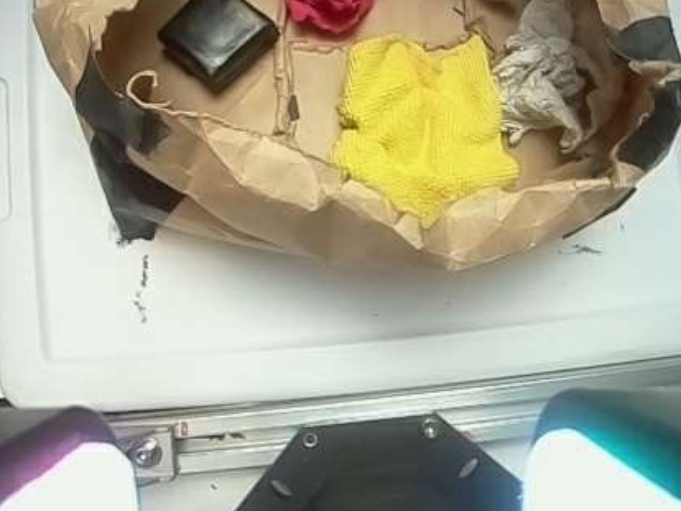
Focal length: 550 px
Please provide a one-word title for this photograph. Assortment
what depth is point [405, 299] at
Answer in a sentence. The camera is 29.3 centimeters from point [405, 299].
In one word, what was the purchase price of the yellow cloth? Unknown
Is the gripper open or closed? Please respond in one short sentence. The gripper is open.
